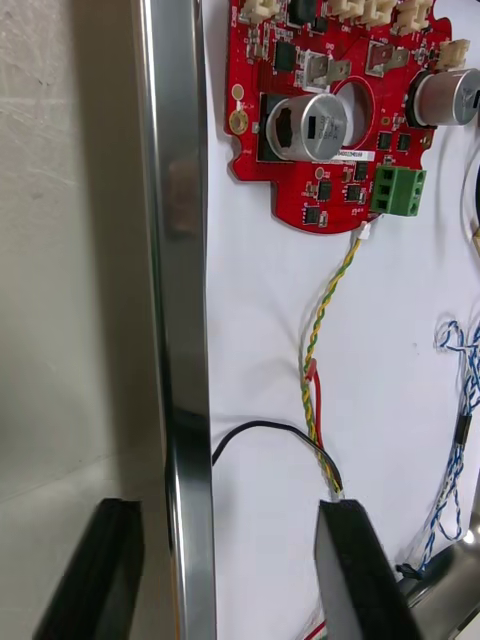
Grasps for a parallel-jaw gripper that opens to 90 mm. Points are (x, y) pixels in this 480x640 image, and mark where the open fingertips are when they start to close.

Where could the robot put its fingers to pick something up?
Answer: [[274, 55], [312, 205]]

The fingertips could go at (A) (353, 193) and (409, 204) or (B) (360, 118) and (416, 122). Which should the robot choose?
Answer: A

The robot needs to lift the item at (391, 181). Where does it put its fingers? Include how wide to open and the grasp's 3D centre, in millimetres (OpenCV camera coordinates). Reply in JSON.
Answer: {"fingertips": [[336, 186], [423, 202]], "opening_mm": 51, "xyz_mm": [56, -46, 144]}

